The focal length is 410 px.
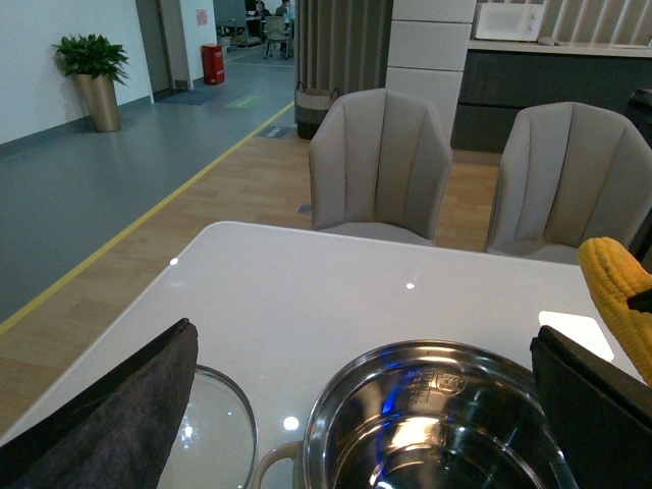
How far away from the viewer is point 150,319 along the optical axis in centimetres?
63.4

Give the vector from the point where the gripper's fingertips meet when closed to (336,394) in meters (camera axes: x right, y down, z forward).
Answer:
(0.001, 0.103, 0.251)

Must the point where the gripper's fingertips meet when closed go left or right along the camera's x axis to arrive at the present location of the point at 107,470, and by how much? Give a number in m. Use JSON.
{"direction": "left", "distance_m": 0.045}

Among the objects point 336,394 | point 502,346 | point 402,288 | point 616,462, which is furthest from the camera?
point 402,288

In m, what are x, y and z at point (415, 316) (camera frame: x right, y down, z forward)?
(0.144, 0.104, 0.651)

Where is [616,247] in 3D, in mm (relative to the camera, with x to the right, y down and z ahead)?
(229, -3, 316)

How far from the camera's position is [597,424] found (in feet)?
0.259

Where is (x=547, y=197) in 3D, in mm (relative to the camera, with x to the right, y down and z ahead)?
(754, -183, 1368)

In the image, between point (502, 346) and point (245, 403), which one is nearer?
point (245, 403)

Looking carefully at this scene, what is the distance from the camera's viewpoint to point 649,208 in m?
1.242

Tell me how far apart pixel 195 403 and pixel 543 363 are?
488 millimetres

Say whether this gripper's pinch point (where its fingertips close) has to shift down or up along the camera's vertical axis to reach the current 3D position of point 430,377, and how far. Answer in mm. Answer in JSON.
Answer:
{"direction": "down", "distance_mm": 98}

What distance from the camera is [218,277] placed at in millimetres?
735

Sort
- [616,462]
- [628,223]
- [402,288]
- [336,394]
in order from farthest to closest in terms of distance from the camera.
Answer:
[628,223]
[402,288]
[336,394]
[616,462]

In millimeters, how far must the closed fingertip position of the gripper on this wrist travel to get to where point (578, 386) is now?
48

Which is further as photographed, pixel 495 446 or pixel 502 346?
pixel 502 346

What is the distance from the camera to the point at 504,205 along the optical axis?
4.351ft

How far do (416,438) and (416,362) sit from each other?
8.3cm

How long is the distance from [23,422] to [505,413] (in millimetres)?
530

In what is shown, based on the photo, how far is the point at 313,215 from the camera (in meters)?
1.505

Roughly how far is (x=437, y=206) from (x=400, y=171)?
18.4 centimetres

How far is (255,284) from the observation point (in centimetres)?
71.9

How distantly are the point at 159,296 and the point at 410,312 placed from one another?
419 millimetres

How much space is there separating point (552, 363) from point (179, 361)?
0.276 feet

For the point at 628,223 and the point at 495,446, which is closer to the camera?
the point at 495,446

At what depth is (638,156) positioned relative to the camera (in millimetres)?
1218

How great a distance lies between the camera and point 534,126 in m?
1.287
